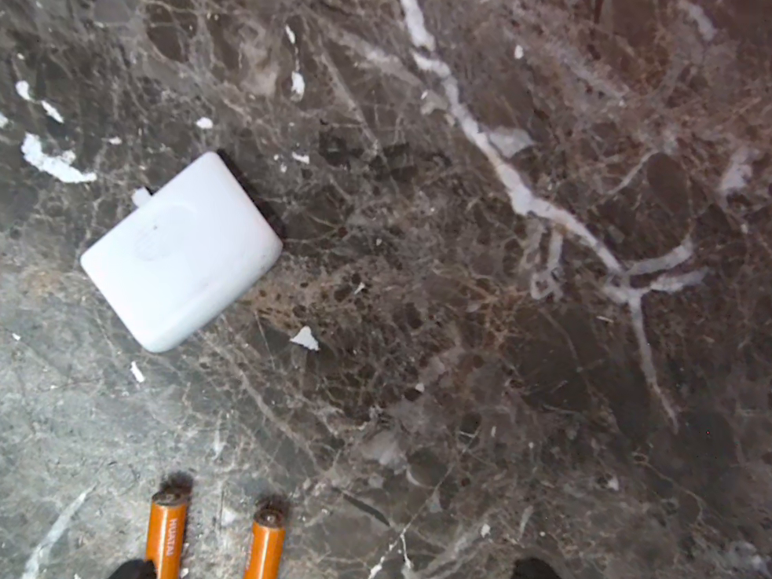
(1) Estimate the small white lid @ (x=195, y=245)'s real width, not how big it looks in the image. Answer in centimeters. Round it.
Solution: About 5 centimeters.
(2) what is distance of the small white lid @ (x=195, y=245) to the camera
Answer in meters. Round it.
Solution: Depth: 0.15 meters.
